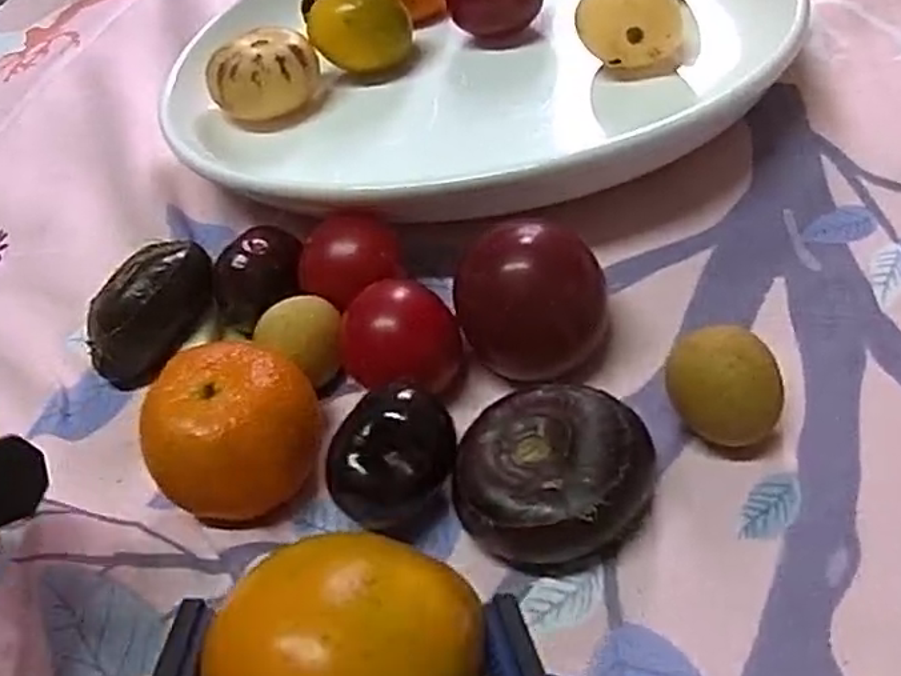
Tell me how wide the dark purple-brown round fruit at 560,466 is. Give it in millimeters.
Something like 43mm.
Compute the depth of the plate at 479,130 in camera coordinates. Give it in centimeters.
Roughly 27.3cm.
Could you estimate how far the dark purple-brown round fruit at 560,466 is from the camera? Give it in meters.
About 0.163m.
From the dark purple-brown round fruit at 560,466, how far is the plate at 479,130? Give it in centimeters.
I'd say 15.6cm.
